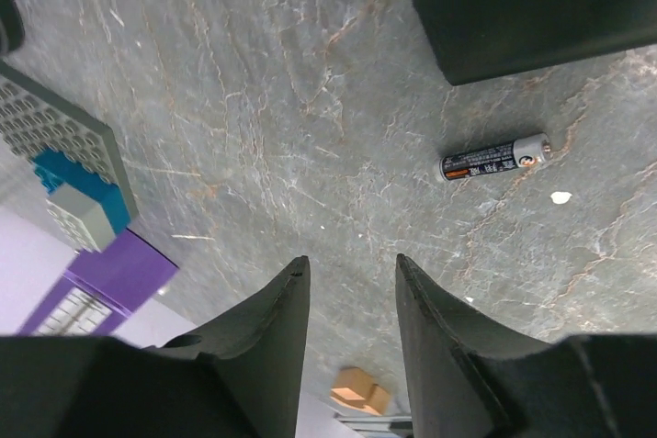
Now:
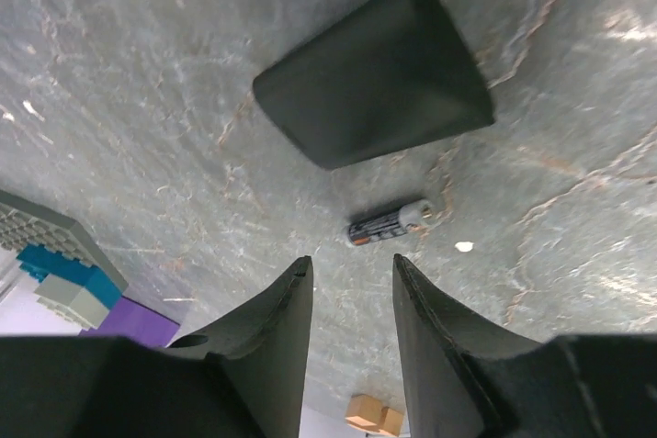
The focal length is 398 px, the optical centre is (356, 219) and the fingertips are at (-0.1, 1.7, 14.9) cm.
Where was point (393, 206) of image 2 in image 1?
[503, 139]
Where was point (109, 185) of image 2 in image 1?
[170, 86]
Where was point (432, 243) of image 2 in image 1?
[524, 191]
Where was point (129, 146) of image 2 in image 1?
[216, 36]
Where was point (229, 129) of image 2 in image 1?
[350, 25]
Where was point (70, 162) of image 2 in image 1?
[135, 51]
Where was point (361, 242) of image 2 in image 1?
[454, 176]
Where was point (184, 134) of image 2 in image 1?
[291, 27]
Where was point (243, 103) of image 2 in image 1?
out of view
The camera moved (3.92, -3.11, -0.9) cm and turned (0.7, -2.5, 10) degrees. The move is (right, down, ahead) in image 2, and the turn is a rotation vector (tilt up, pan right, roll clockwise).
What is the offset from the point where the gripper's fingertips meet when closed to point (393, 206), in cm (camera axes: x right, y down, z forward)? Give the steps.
In image 1: (503, 139)
Lens distortion: small
With the camera's turn undone = (503, 139) rotated by (-0.7, 2.5, -10) degrees = (506, 117)
Disparity in x = 506 - 393 = 113 px
Pixels from centre = 506 - 356 = 150 px
Depth = (focal length * move right - pixels from centre * move ahead) / disparity = (398 * 3.92 - 150 * (-0.9)) / 113 = (1560.16 - (-135)) / 113 = 1695.16 / 113 = 15.0 cm
Right of the camera = (x - centre x) * depth / focal length = (393 - 356) * 15.0 / 398 = 1.4 cm
Down from the camera = (y - centre y) * depth / focal length = (206 - 219) * 15.0 / 398 = -0.5 cm
From the fingertips = (right, down, depth) - fingertips = (1.4, -0.5, 15.0) - (-0.1, 1.7, 14.9) = (1.5, -2.2, 0.1) cm
If I closed now, would that point be between the fingertips? no
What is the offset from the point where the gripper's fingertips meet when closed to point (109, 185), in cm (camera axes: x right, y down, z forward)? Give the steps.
In image 1: (170, 86)
Lens distortion: small
With the camera's turn undone = (170, 86) rotated by (-0.7, 2.5, -10) degrees = (172, 126)
Disparity in x = 172 - 109 = 63 px
Pixels from centre = 172 - 356 = -184 px
Depth = (focal length * move right - pixels from centre * move ahead) / disparity = (398 * 3.92 - (-184) * (-0.9)) / 63 = (1560.16 - 165.6) / 63 = 1394.56 / 63 = 22.1 cm
Right of the camera = (x - centre x) * depth / focal length = (109 - 356) * 22.1 / 398 = -13.7 cm
Down from the camera = (y - centre y) * depth / focal length = (185 - 219) * 22.1 / 398 = -1.9 cm
From the fingertips = (right, down, depth) - fingertips = (-13.7, -1.9, 22.1) - (-0.1, 1.7, 14.9) = (-13.6, -3.6, 7.2) cm
If I closed now, would that point be between the fingertips? no
